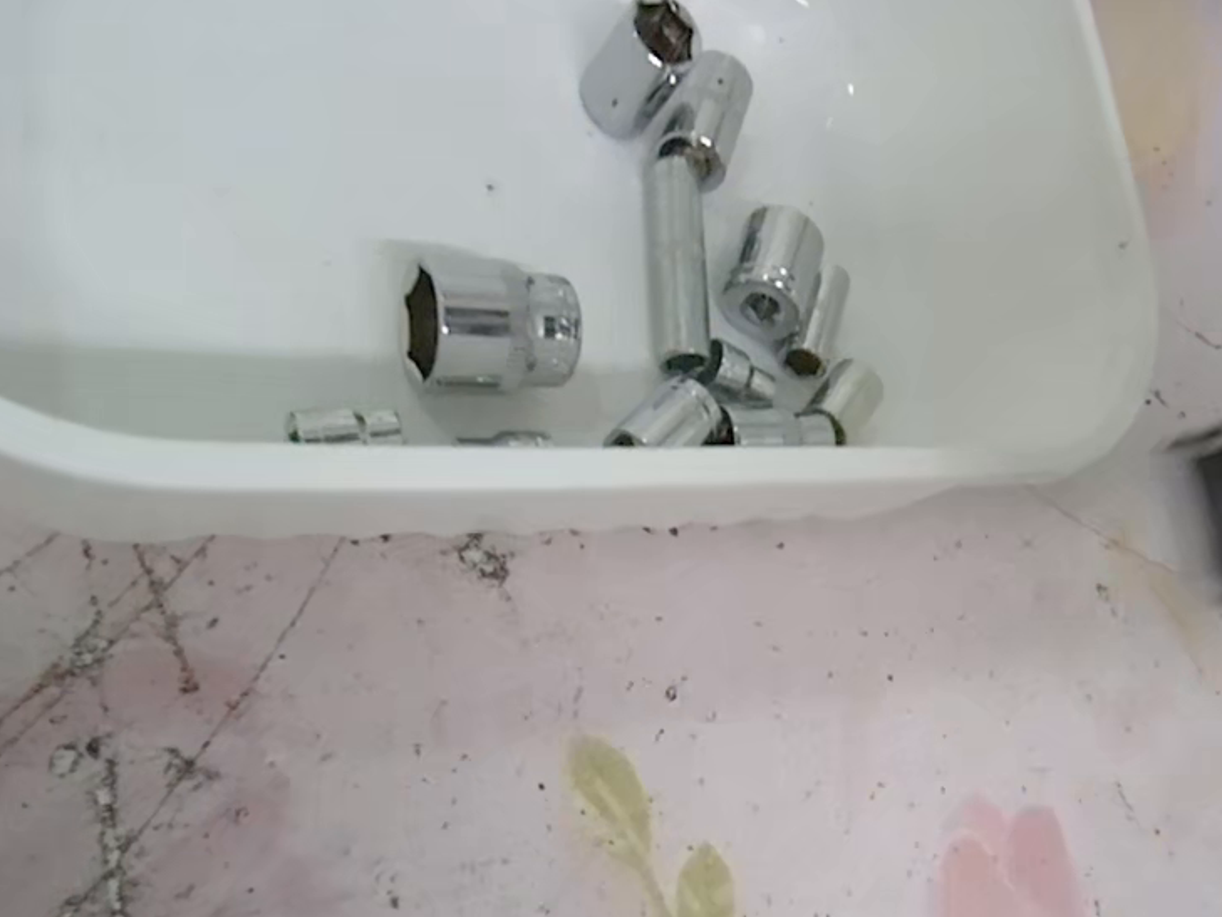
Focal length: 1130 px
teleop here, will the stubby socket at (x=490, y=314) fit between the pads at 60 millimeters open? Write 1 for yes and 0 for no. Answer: 1
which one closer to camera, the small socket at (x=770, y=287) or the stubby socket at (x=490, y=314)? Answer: The stubby socket is closest.
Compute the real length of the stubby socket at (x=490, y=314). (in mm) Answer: It's about 34 millimeters long.
